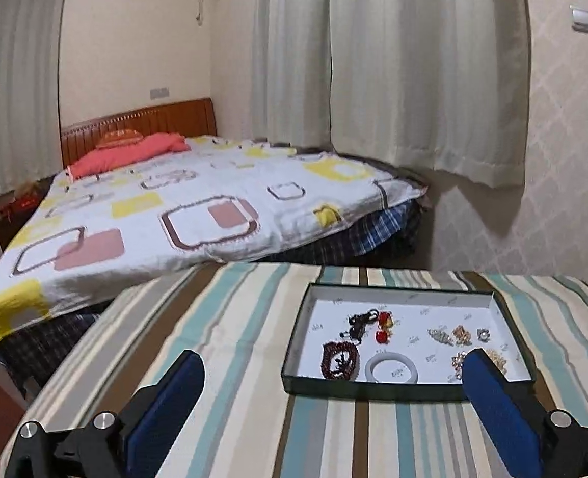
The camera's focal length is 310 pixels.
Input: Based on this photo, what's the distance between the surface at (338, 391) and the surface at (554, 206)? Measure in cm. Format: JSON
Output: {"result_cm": 89.6}
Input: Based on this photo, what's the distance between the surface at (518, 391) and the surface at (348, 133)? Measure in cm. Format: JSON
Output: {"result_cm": 134.5}
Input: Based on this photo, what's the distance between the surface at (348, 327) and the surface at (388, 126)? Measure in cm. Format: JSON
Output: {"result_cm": 85.8}
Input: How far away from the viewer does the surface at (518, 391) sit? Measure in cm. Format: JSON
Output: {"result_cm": 6.6}
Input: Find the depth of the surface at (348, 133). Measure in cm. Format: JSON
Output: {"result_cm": 130.1}
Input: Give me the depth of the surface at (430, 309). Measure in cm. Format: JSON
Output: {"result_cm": 48.7}
